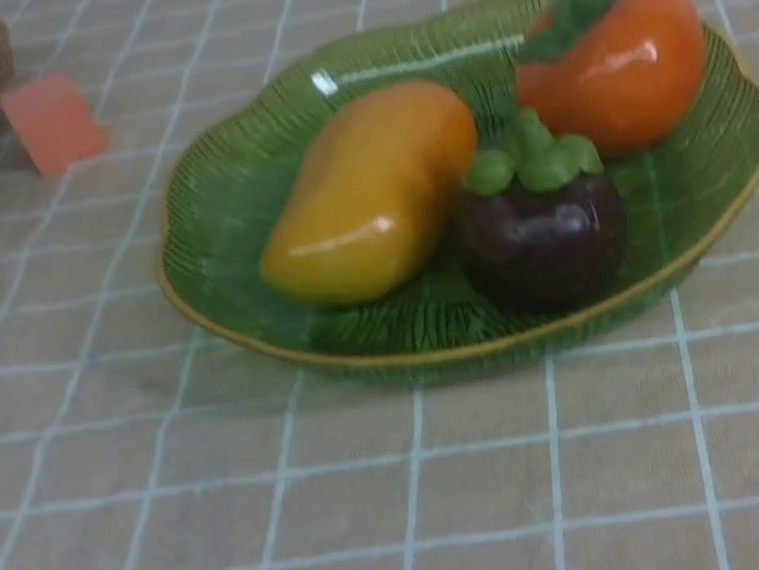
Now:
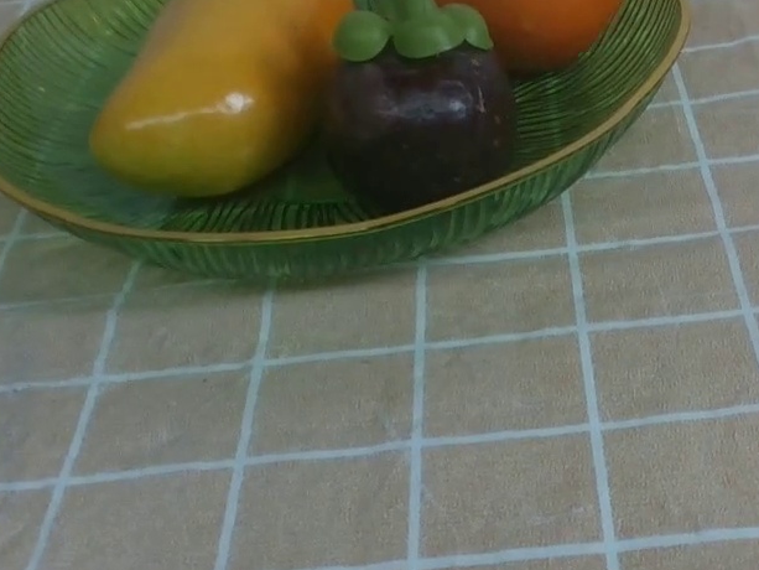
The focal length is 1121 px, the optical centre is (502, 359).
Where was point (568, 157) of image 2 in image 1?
[677, 266]
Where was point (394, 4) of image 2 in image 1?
[516, 142]
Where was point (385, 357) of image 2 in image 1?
[524, 446]
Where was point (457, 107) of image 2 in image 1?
[576, 228]
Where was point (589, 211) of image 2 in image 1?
[695, 299]
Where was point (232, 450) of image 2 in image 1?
[402, 536]
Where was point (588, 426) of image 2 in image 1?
[707, 506]
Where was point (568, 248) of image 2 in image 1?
[678, 336]
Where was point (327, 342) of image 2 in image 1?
[473, 434]
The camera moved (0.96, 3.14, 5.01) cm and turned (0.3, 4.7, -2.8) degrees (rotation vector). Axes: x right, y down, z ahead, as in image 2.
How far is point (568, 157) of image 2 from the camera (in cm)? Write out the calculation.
In image 1: (677, 266)
Lens distortion: small
Corrected for the turn = (677, 266) rotated by (-0.3, -4.7, 2.8) degrees = (588, 279)
Parallax in y = 279 - 157 = 122 px
Pixels from centre = 279 - 359 = -80 px
Depth = (focal length · move down - pixels from centre · move ahead) / parallax = (1121 · 3.14 - (-80) · 5.01) / 122 = (3519.94 - (-400.8)) / 122 = 3920.74 / 122 = 32.1 cm
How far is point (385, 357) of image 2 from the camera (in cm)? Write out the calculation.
In image 1: (524, 446)
Lens distortion: small
Corrected for the turn = (524, 446) rotated by (-0.3, -4.7, 2.8) degrees = (428, 451)
Parallax in y = 451 - 357 = 94 px
Pixels from centre = 451 - 359 = 92 px
Depth = (focal length · move down - pixels from centre · move ahead) / parallax = (1121 · 3.14 - 92 · 5.01) / 94 = (3519.94 - 460.92) / 94 = 3059.02 / 94 = 32.5 cm
